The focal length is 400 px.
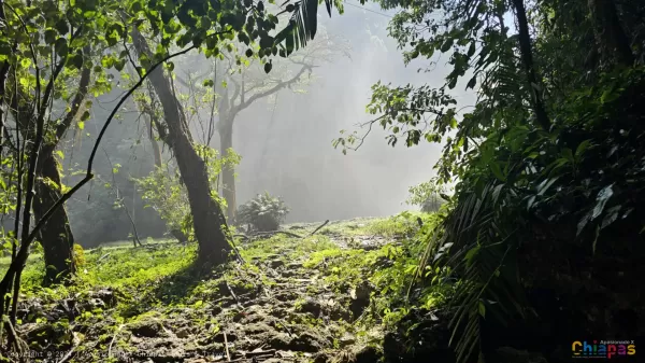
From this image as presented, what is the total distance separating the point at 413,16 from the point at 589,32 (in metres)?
2.03

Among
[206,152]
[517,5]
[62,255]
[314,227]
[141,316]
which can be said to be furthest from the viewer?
[314,227]

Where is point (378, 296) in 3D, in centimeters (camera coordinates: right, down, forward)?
(42, 86, 299)

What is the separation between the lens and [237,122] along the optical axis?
40.4m

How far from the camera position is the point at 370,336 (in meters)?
2.31

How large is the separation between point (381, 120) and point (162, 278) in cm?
342

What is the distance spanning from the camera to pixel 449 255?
2100 millimetres

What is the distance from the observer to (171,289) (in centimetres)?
471

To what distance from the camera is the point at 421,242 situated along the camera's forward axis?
270cm

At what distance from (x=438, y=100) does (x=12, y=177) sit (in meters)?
3.57

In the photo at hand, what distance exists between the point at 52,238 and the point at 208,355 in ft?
10.2

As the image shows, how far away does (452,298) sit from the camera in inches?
73.1

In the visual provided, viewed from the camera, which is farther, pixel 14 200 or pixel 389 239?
pixel 389 239

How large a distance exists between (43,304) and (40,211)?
4.34 feet

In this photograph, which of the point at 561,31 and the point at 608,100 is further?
the point at 561,31

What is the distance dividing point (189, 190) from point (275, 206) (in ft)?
19.0

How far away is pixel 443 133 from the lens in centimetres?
384

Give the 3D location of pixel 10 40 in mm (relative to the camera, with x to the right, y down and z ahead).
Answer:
(-1689, -761, 2162)

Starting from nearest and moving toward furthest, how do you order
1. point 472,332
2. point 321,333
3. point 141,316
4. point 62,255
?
point 472,332 < point 321,333 < point 141,316 < point 62,255

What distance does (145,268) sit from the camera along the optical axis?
622 cm

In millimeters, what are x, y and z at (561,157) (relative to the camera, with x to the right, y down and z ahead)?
(982, -97, 1642)

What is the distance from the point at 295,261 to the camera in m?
5.70

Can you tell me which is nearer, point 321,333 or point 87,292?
point 321,333
